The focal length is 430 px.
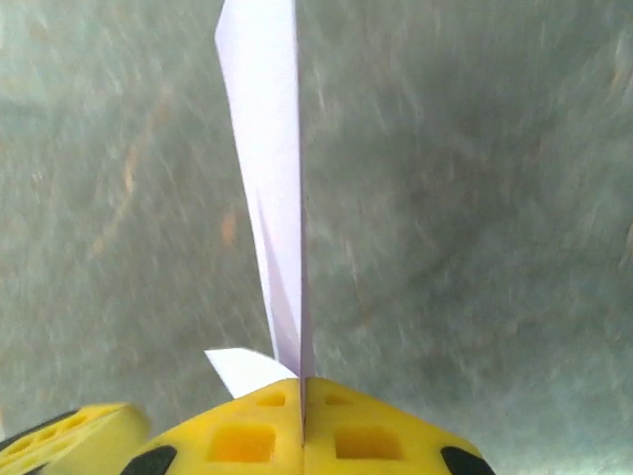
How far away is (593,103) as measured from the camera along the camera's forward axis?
0.140 m

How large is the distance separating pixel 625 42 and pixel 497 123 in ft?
0.138

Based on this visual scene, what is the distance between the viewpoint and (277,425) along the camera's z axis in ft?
0.231

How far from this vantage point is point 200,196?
26.4cm

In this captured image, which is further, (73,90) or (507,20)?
(73,90)

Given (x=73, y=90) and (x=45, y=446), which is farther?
(x=73, y=90)

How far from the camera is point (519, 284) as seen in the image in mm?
159

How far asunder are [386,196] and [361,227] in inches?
0.73

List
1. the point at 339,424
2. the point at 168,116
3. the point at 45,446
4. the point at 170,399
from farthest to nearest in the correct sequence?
the point at 170,399 > the point at 168,116 > the point at 45,446 > the point at 339,424

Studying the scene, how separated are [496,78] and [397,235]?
0.233ft

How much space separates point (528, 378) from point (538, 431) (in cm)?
2.0

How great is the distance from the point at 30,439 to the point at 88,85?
26.3 cm

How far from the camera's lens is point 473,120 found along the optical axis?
163mm

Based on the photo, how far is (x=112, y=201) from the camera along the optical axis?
329 millimetres

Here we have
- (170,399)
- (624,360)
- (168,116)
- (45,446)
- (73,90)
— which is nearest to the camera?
(624,360)

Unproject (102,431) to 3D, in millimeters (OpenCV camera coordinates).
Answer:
(-85, 77, 168)

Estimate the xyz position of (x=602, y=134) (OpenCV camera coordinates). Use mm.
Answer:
(92, -33, 139)

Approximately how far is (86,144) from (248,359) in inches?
9.00

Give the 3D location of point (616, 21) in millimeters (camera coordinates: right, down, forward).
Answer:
(93, -67, 135)

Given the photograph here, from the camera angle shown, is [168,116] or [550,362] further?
[168,116]

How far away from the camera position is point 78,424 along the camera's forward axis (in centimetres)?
18.6

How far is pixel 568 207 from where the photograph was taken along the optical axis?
0.147 metres

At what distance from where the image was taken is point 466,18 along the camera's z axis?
16.1cm
